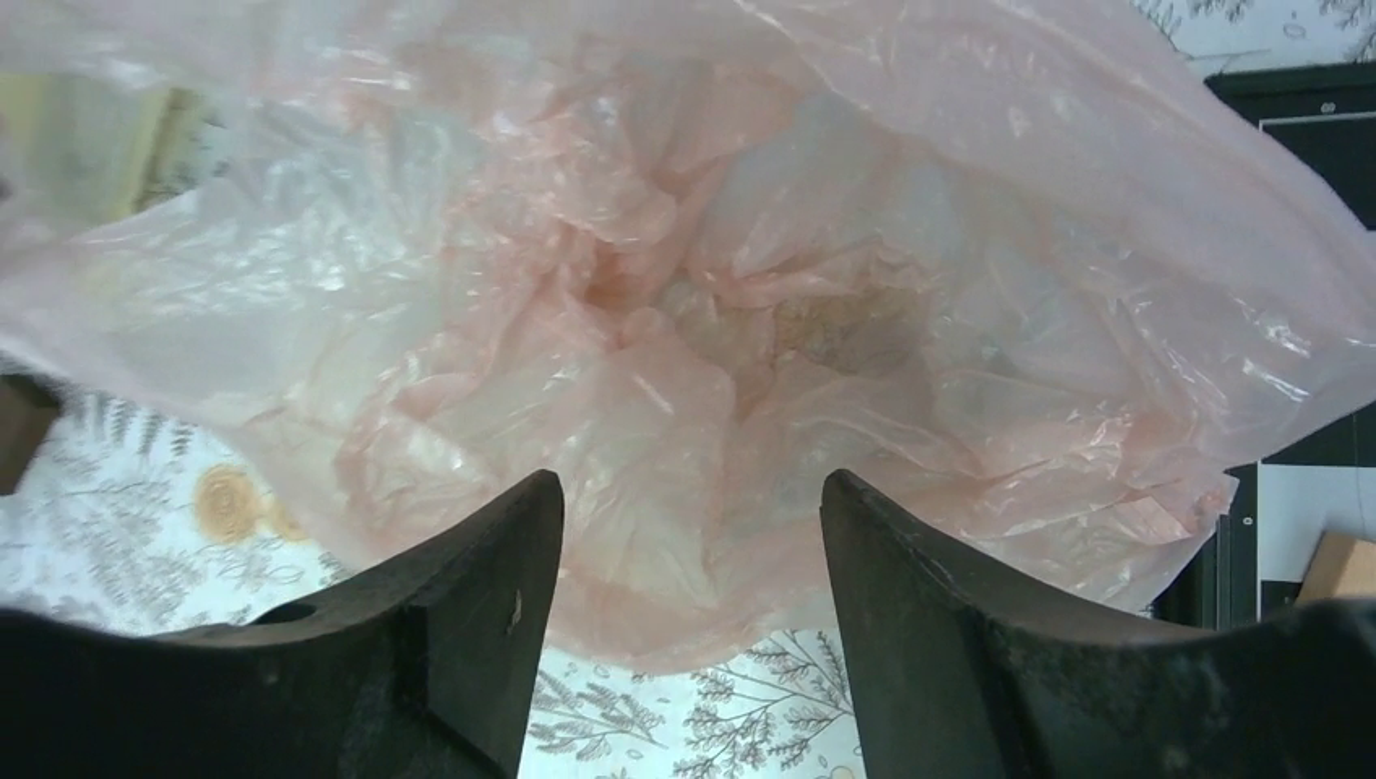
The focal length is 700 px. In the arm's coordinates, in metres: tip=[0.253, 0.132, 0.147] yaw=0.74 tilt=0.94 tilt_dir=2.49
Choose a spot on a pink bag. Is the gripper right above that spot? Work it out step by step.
Pink bag: pixel (695, 252)
Where the gripper would land: (766, 460)
Gap right in the picture ≈ -0.022 m
Gap up in the picture ≈ 0.074 m
Picture right, in the arm's axes = (cos(yaw), sin(yaw)) = (cos(0.74), sin(0.74)) = (0.738, 0.674)
Picture up, in the arm's axes = (-sin(yaw), cos(yaw)) = (-0.674, 0.738)
Move = gap right × picture right + gap up × picture up = -0.022 × (0.738, 0.674) + 0.074 × (-0.674, 0.738) = (-0.066, 0.040) m
New position = tip + move = (0.253, 0.132) + (-0.066, 0.040) = (0.187, 0.172) m
Distance to move = √((-0.066)² + 0.040²) = 0.077 m
Lined up (within 0.02 m)? 0.077 ≥ 0.02, so no
